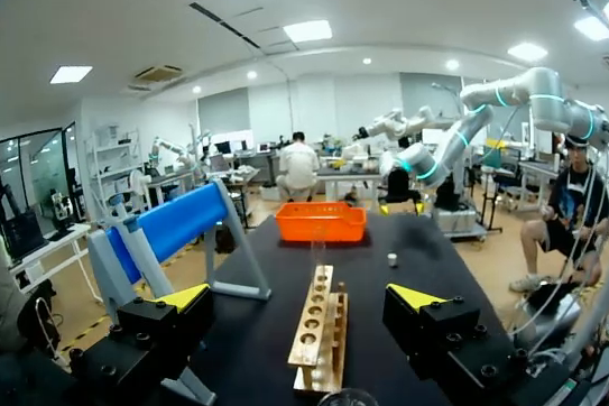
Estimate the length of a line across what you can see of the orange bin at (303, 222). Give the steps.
Physical size ≈ 31.2 cm
Edges: (277, 222), (366, 222)
Apparent size = 366 - 277 = 89 px
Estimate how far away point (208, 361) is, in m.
0.324
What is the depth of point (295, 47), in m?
3.357
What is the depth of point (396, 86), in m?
4.710
